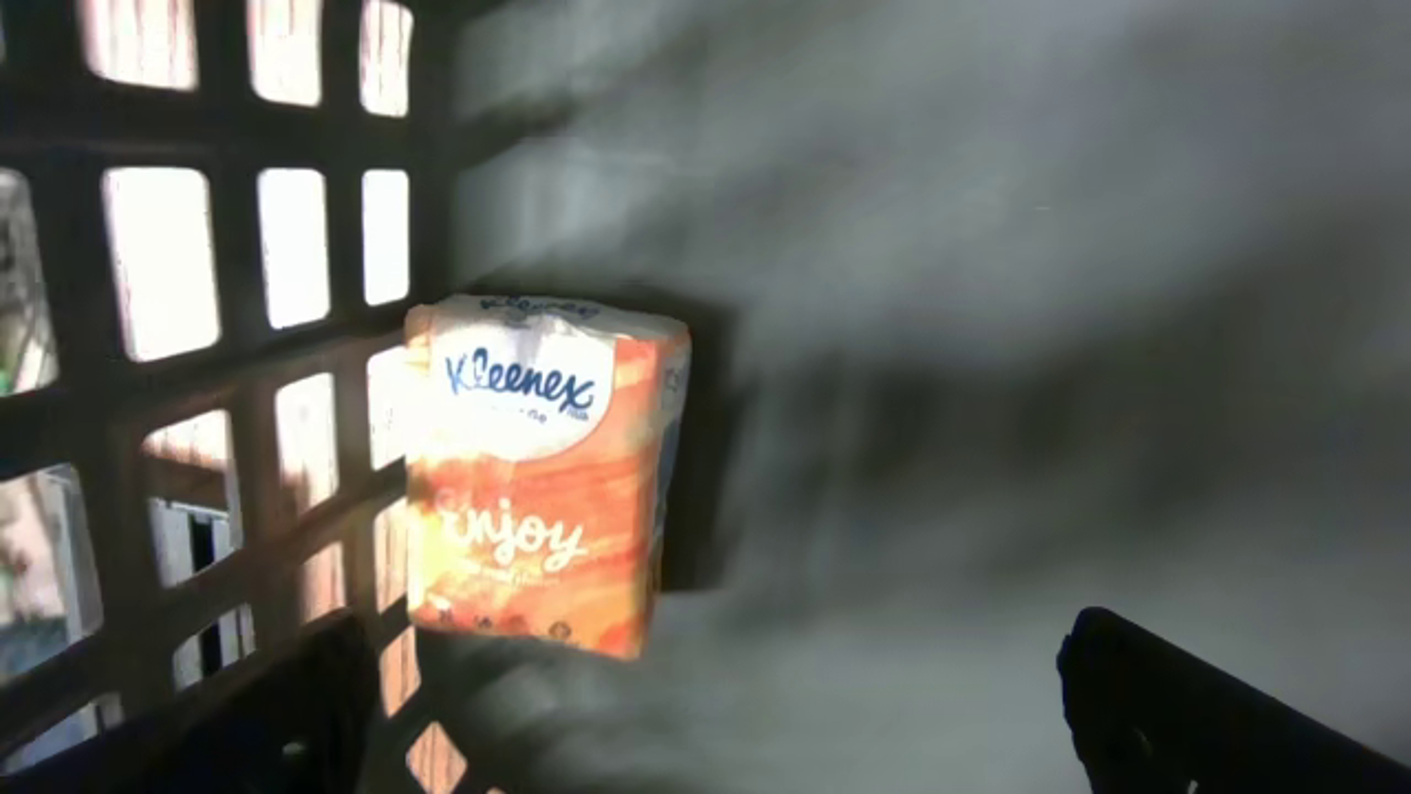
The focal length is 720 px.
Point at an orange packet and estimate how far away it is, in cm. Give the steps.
Pixel: (545, 373)
Edge pixels: (409, 450), (664, 488)
Size in the image = sqrt((664 - 409)**2 + (488 - 450)**2) = 258 px
Physical size ~ 5.2 cm
Distance = focal length * physical size / size in the image = 720 * 5.2 / 258 = 14.5 cm
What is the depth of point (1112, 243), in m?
0.144
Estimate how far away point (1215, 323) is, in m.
0.146
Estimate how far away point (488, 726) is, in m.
0.190
